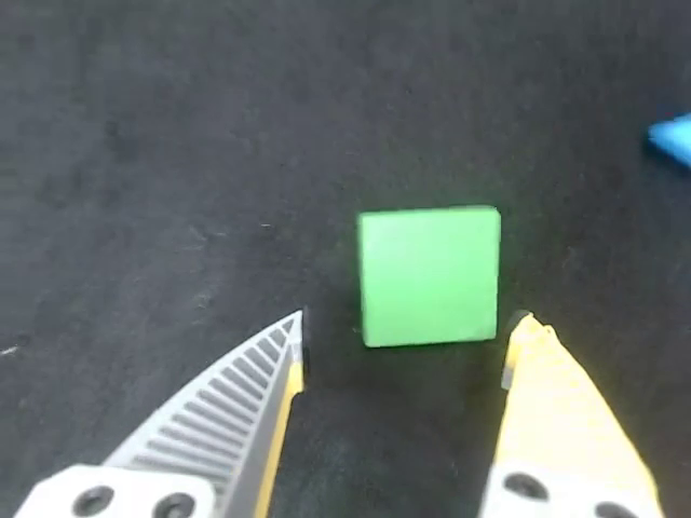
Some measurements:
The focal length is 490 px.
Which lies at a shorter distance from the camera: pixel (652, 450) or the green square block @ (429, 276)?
green square block @ (429, 276)
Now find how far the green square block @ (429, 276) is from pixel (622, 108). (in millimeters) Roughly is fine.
74
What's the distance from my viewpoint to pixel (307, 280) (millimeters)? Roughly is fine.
142
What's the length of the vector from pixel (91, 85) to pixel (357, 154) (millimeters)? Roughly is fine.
73
